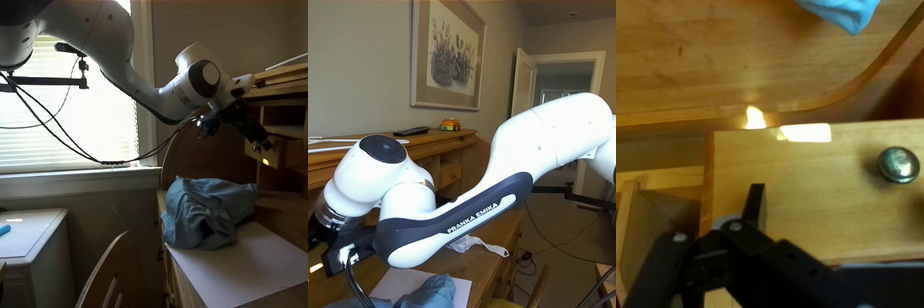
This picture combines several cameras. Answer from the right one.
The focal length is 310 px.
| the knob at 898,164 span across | 2.2 centimeters |
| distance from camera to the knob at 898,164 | 16.7 centimeters |
